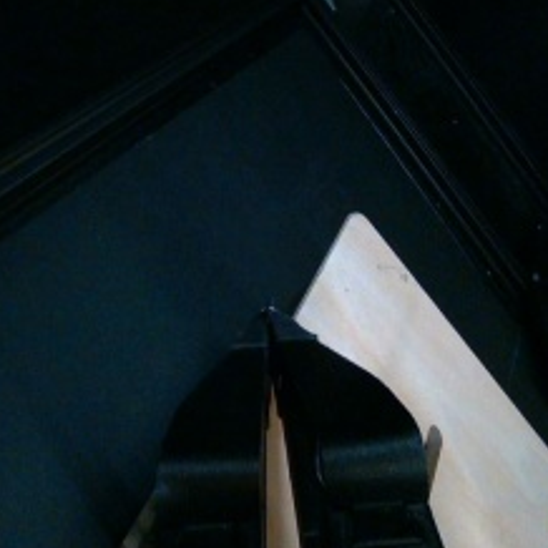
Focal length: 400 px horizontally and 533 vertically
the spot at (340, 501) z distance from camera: 7 cm
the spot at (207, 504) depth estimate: 7 cm
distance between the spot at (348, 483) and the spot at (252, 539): 2 cm
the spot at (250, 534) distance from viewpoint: 7 cm
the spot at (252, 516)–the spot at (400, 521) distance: 3 cm
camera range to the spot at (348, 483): 7 cm
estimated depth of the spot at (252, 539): 7 cm
